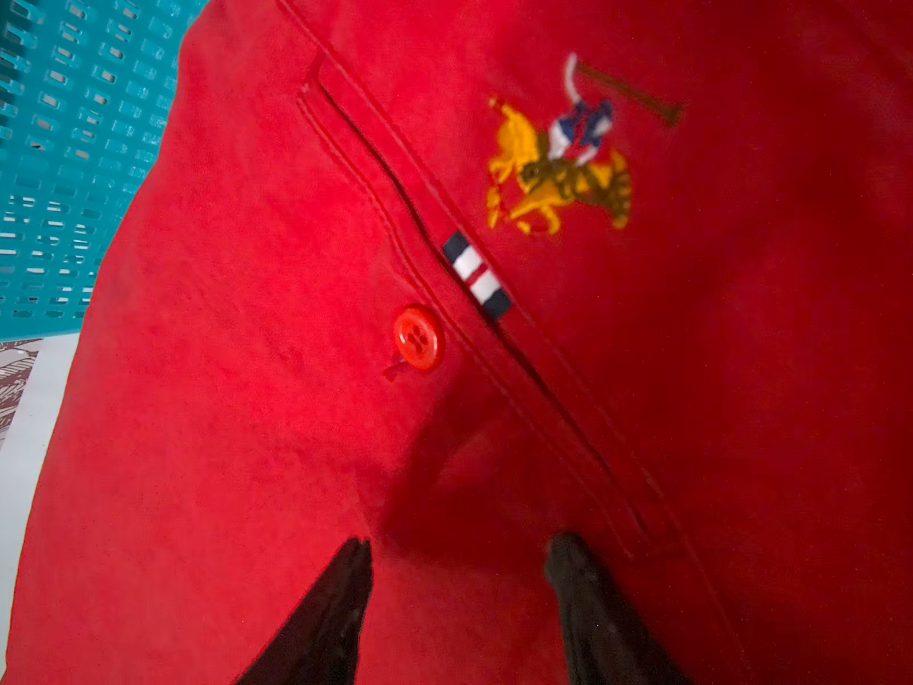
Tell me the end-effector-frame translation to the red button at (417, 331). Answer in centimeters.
Move 1 centimeter left, 5 centimeters up and 3 centimeters forward.
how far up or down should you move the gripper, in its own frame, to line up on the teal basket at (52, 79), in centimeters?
Shift 11 centimeters up.
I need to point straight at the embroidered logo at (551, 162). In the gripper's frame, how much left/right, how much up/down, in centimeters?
Move 2 centimeters right and 8 centimeters up.
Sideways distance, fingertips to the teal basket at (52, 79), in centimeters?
19 centimeters left.
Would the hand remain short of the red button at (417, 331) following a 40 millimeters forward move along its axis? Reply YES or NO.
NO.
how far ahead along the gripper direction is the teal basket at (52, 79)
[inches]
About 6 inches.
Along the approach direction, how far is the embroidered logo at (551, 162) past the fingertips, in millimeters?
About 26 millimeters.
